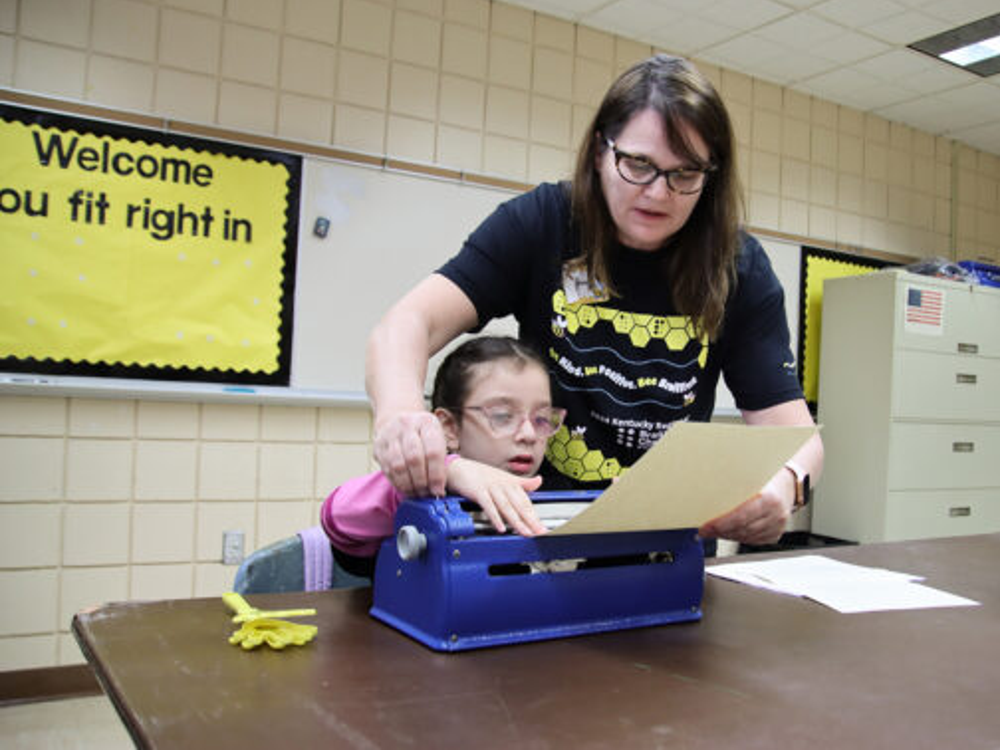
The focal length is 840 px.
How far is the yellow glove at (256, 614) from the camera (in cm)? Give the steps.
Endpoints: (221, 598), (314, 616)
Actual size ≈ 10.0 cm
Apparent size = √((314 - 221)² + (616 - 598)²) = 95 px
Distance = focal length · actual size / apparent size = 840 · 10.0 / 95 = 88.4 cm
